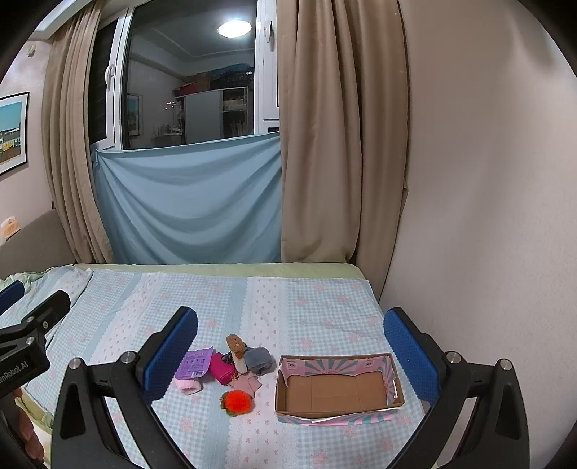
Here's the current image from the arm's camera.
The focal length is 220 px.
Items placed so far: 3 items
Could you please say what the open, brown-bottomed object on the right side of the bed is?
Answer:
It is an open cardboard box.
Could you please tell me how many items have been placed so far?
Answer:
So far, 3 items have been placed.
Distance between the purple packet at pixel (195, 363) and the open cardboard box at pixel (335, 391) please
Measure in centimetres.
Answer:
42.6 cm
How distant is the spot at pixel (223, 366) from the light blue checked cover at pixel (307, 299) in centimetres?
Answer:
43.4 cm
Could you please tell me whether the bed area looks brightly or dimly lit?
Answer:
Brightly lit
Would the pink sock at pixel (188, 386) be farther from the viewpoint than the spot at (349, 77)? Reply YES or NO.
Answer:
NO
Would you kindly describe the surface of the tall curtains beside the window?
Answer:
Plain fabric with vertical folds
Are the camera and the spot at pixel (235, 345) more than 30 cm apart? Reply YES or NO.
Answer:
YES
